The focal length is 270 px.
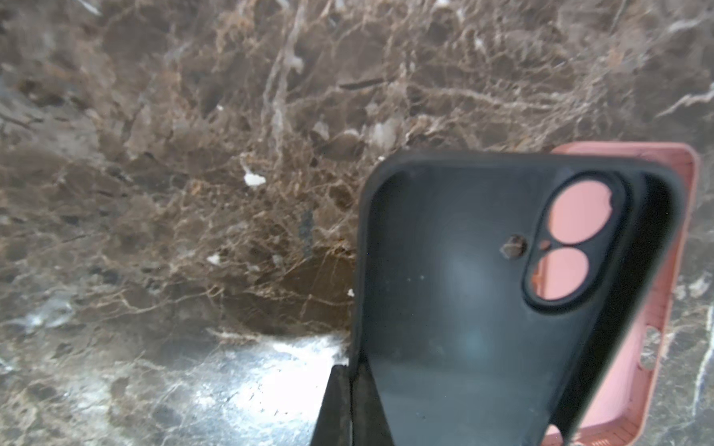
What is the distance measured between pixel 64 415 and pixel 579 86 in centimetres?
24.0

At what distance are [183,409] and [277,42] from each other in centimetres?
13.4

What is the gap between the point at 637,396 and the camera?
0.152 metres

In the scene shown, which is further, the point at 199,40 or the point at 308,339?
the point at 308,339

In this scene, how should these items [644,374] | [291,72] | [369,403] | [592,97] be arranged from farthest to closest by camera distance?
1. [644,374]
2. [592,97]
3. [291,72]
4. [369,403]

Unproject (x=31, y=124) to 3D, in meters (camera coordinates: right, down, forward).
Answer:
(-0.102, -0.029, 0.081)

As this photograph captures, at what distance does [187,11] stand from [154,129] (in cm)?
3.7

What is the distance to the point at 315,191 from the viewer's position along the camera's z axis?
10.3 centimetres

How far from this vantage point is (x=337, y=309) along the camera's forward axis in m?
0.111

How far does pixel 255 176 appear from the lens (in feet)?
0.319

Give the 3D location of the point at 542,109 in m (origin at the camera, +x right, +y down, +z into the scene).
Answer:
(0.080, -0.046, 0.120)

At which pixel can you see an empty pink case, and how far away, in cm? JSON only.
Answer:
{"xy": [649, 362], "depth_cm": 15.5}

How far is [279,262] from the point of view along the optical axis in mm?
103

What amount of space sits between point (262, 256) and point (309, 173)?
1.36 inches

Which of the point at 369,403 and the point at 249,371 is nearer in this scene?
the point at 369,403

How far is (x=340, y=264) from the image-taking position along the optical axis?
0.356ft

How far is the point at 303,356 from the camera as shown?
0.110 metres

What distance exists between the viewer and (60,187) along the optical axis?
0.084 metres
